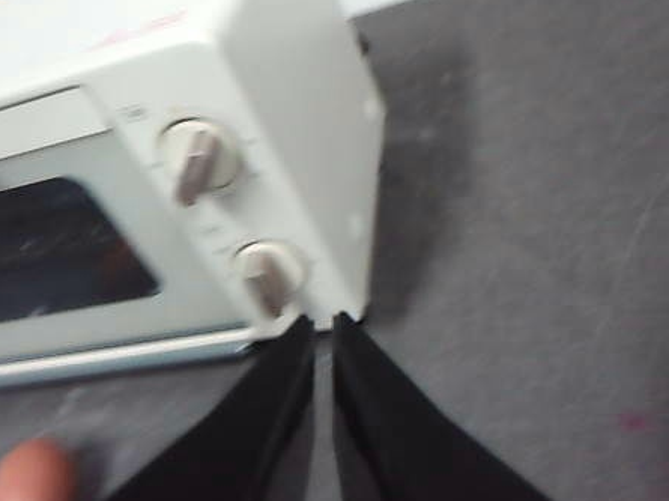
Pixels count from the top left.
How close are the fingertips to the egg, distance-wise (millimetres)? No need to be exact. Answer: 296 mm
